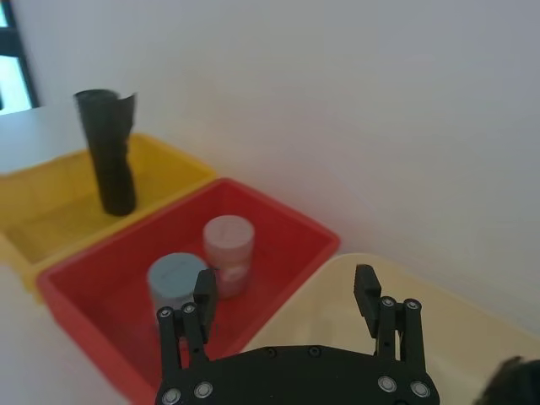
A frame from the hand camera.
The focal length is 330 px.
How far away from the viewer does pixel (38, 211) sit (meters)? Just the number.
0.459
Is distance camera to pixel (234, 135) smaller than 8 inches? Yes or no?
no
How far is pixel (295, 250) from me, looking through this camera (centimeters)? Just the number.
42.8
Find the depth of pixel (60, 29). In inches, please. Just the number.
24.7
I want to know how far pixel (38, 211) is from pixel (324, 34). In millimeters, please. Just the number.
440
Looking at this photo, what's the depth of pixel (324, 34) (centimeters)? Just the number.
34.0
